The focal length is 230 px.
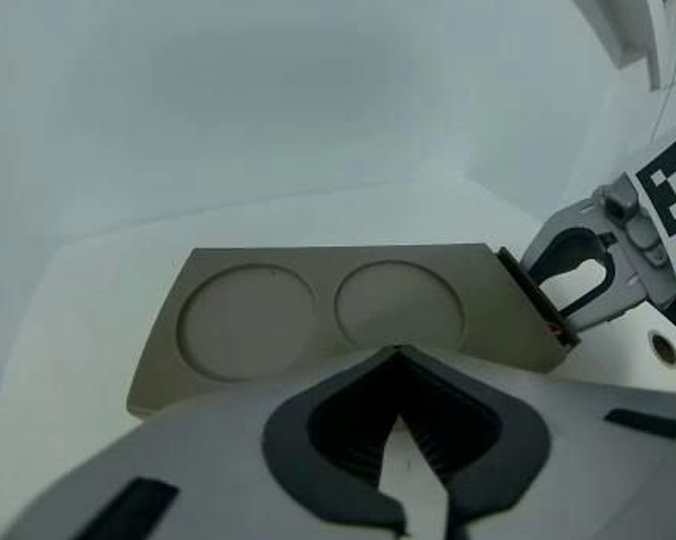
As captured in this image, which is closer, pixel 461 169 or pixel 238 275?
pixel 238 275

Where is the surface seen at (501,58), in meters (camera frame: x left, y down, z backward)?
(-0.316, -0.435, -0.287)

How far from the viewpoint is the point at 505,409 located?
4.8cm

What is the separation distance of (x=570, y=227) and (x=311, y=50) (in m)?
0.366

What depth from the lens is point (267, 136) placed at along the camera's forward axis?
0.305 meters

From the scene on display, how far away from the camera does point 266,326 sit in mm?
132

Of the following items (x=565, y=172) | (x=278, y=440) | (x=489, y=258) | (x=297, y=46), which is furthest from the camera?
(x=565, y=172)

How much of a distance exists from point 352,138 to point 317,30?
0.168 meters

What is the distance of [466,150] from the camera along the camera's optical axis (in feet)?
1.406

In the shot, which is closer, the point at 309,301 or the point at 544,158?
the point at 309,301

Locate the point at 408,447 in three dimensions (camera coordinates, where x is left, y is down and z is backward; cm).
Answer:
(-4.1, 12.3, -14.0)

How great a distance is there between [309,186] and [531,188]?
2.536 ft

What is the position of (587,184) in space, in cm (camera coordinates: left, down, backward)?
(-139.7, -44.8, -80.6)

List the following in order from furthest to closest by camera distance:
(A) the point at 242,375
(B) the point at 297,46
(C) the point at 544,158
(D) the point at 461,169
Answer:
(C) the point at 544,158 → (D) the point at 461,169 → (B) the point at 297,46 → (A) the point at 242,375

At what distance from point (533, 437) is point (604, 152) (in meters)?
1.720

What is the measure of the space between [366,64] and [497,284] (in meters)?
0.344

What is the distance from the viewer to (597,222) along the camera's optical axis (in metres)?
0.114

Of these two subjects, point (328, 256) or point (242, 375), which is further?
point (328, 256)

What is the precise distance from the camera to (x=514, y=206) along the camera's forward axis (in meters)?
0.378

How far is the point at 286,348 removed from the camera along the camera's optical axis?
0.404 ft

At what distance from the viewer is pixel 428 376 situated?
8.0cm

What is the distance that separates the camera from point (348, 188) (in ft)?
1.318

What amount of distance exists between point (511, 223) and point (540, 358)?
314mm
